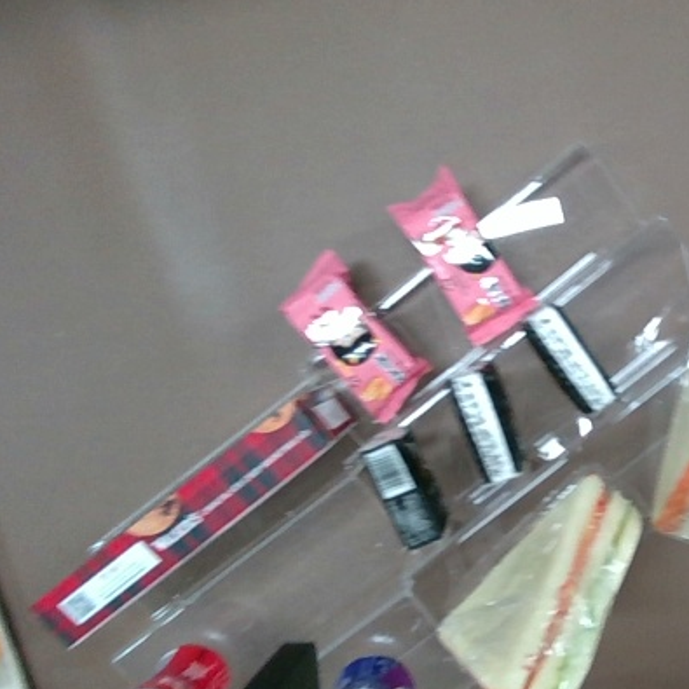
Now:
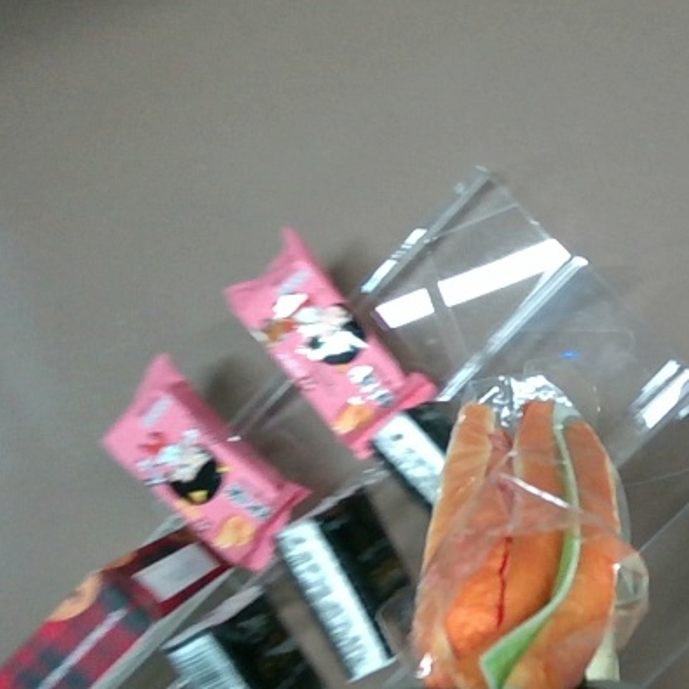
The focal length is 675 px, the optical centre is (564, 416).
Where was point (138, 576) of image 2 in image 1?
[315, 409]
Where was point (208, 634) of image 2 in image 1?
[392, 444]
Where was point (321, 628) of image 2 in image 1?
[472, 447]
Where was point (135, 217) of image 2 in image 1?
[298, 139]
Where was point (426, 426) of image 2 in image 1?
[564, 317]
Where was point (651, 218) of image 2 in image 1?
out of view
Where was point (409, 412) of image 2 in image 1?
[554, 306]
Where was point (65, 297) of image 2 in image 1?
[232, 195]
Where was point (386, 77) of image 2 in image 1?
[514, 62]
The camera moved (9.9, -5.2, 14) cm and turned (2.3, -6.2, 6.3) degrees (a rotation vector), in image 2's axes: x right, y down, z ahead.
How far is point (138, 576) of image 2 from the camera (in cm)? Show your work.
Match in image 1: (315, 409)
Lens distortion: small
With the camera's turn undone = (315, 409) rotated by (-2.3, 6.2, -6.3) degrees = (397, 458)
Parallax in x = 397 - 138 = 259 px
Pixels from centre = 397 - 564 = -167 px
Depth = (focal length * move right - pixels from centre * move ahead) / parallax = (675 * 9.9 - (-167) * 14) / 259 = (6682.5 - (-2338)) / 259 = 9020.5 / 259 = 34.8 cm
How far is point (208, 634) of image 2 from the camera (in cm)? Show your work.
Match in image 1: (392, 444)
Lens distortion: small
With the camera's turn undone = (392, 444) rotated by (-2.3, 6.2, -6.3) degrees = (473, 485)
Parallax in x = 473 - 208 = 265 px
Pixels from centre = 473 - 564 = -91 px
Depth = (focal length * move right - pixels from centre * move ahead) / parallax = (675 * 9.9 - (-91) * 14) / 265 = (6682.5 - (-1274)) / 265 = 7956.5 / 265 = 30.0 cm
